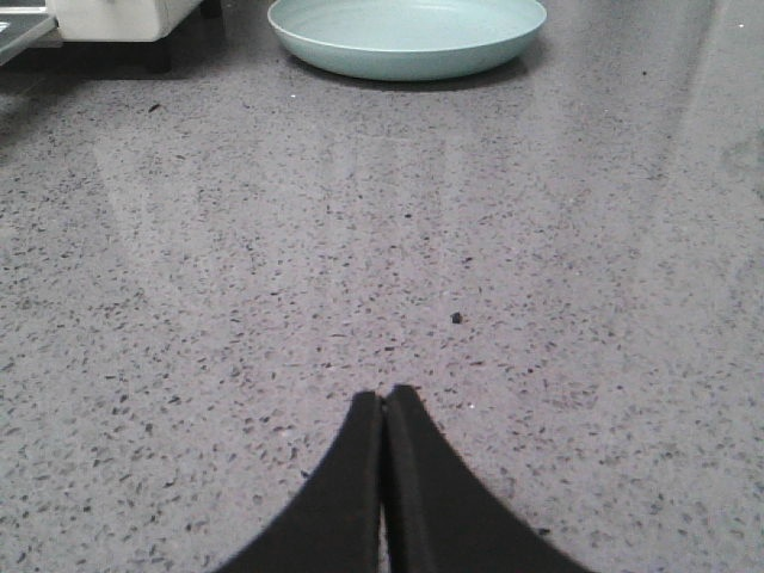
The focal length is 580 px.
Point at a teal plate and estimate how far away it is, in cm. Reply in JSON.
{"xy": [322, 29], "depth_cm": 45.7}
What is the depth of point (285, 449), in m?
0.159
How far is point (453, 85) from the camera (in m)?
0.379
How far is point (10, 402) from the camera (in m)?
0.172
